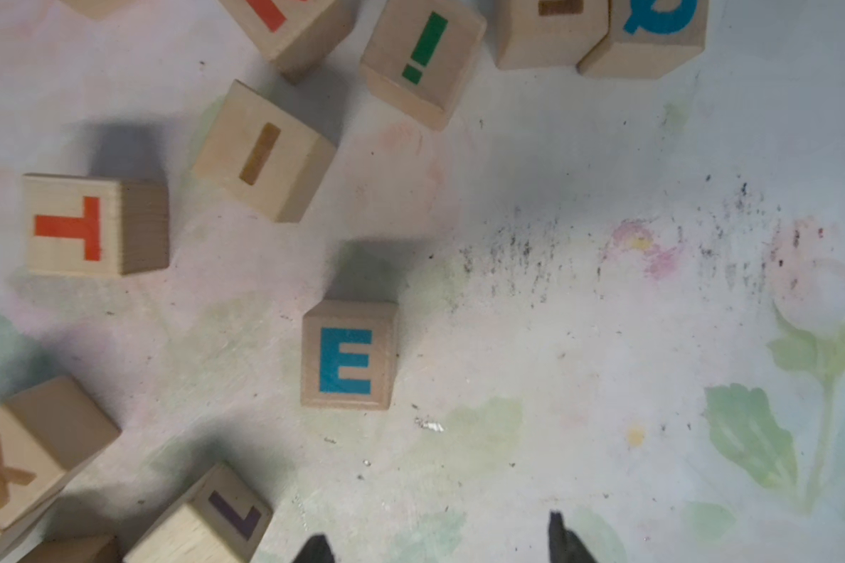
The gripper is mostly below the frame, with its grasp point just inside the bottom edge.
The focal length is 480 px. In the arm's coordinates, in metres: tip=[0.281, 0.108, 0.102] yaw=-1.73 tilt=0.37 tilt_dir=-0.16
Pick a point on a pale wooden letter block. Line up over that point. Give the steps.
Pale wooden letter block: at (417, 66)
Going straight down, the gripper lands at: (439, 390)
Error right in the picture ~ -0.009 m
Error up in the picture ~ 0.104 m
Picture right, in the arm's axes = (cos(yaw), sin(yaw)) = (cos(-1.73), sin(-1.73)) = (-0.159, -0.987)
Picture up, in the arm's axes = (-sin(yaw), cos(yaw)) = (0.987, -0.159)
Move = error right * picture right + error up * picture up = -0.009 * (-0.159, -0.987) + 0.104 * (0.987, -0.159) = (0.104, -0.008) m
Target = tip + move = (0.281, 0.108) + (0.104, -0.008) = (0.385, 0.100) m
Length of the move = sqrt(0.104**2 + (-0.008)**2) = 0.104 m
Lined up before the move (within 0.02 m)? 0.104 >= 0.02, so no
